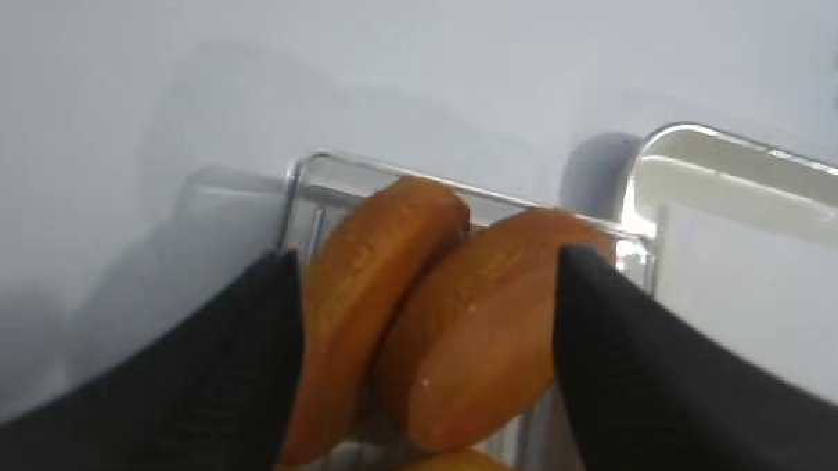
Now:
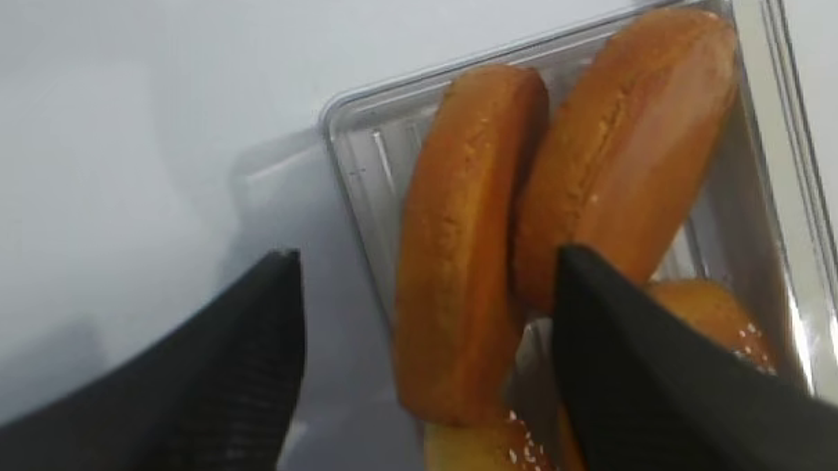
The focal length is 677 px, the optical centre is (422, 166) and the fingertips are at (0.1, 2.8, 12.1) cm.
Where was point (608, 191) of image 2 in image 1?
[486, 309]
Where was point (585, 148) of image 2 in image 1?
[482, 265]
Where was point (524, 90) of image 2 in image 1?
[456, 209]
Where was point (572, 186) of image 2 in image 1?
[461, 287]
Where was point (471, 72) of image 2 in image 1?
[424, 176]
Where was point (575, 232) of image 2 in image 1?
[447, 327]
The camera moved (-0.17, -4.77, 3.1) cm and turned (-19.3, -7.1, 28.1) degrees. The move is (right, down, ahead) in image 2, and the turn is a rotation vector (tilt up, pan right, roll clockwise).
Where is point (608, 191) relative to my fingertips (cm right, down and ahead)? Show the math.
In image 1: (486, 309)
Lens distortion: small
Corrected for the turn = (486, 309) rotated by (19.3, 7.1, -28.1) degrees = (575, 19)
Disparity in y = 19 - 191 = -172 px
Pixels from centre = 19 - 166 = -147 px
Depth = (focal length · move down - pixels from centre · move ahead) / disparity = (677 · (-4.77) - (-147) · 3.1) / (-172) = (-3229.29 - (-455.7)) / (-172) = -2773.59 / (-172) = 16.1 cm
Right of the camera = (x - centre x) · depth / focal length = (608 - 422) · 16.1 / 677 = 4.4 cm
Down from the camera = (y - centre y) · depth / focal length = (191 - 166) · 16.1 / 677 = 0.6 cm
From the fingertips = (right, down, depth) - fingertips = (4.4, 0.6, 16.1) - (0.1, 2.8, 12.1) = (4.3, -2.2, 4.0) cm
Would closing now pinch that exact spot? no
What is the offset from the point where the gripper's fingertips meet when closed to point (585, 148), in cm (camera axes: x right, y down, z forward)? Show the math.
In image 1: (482, 265)
Lens distortion: small
Corrected for the turn = (482, 265) rotated by (19.3, 7.1, -28.1) degrees = (552, -20)
Disparity in y = -20 - 148 = -168 px
Pixels from centre = -20 - 166 = -186 px
Depth = (focal length · move down - pixels from centre · move ahead) / disparity = (677 · (-4.77) - (-186) · 3.1) / (-168) = (-3229.29 - (-576.6)) / (-168) = -2652.69 / (-168) = 15.8 cm
Right of the camera = (x - centre x) · depth / focal length = (585 - 422) · 15.8 / 677 = 3.8 cm
Down from the camera = (y - centre y) · depth / focal length = (148 - 166) · 15.8 / 677 = -0.4 cm
From the fingertips = (right, down, depth) - fingertips = (3.8, -0.4, 15.8) - (0.1, 2.8, 12.1) = (3.7, -3.2, 3.7) cm
Would closing now pinch that exact spot? no
